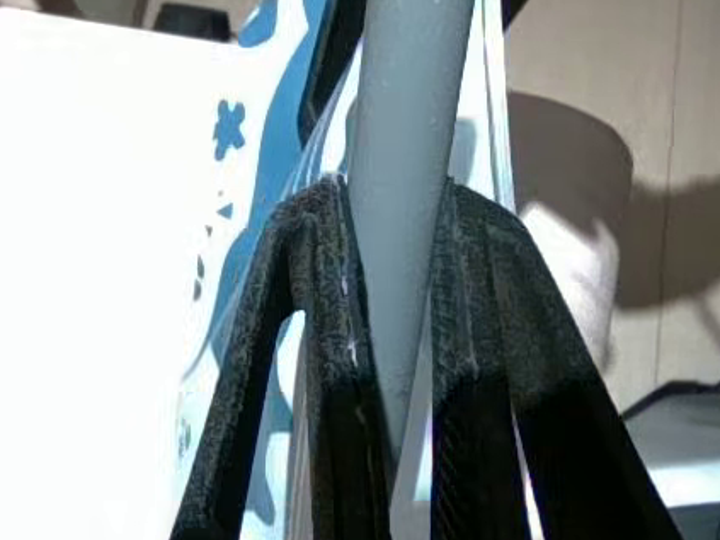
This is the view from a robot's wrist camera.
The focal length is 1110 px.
line length the point at (120, 256) to the point at (545, 154) (inches): 5.1
sensor-to-point at (7, 431) distance (inches): 12.2
the point at (545, 154) distance to camera (inches): 13.2
